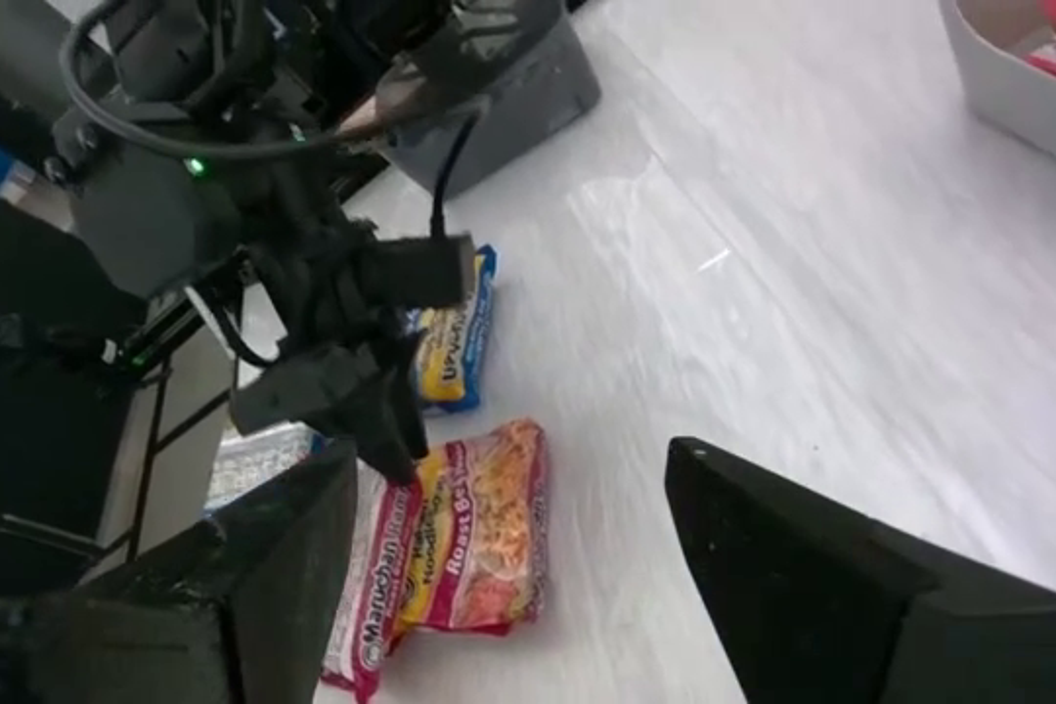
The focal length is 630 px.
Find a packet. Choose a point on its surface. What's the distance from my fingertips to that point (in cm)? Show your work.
Where the fingertips would meet: pixel (509, 463), depth: about 10.9 cm
Packet: pixel (478, 548), depth: about 35.2 cm
Ahead = object depth - fingertip depth = 35.2 - 10.9 = 24.3 cm
Right of the fingertips: about 0.6 cm
Down from the fingertips: about 8.9 cm
Distance = sqrt(ahead^2 + right^2 + down^2) = sqrt(24.3^2 + 0.6^2 + 8.9^2) = 25.9 cm
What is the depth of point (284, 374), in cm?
27.0
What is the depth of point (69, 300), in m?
2.891
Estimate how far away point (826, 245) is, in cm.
34.6
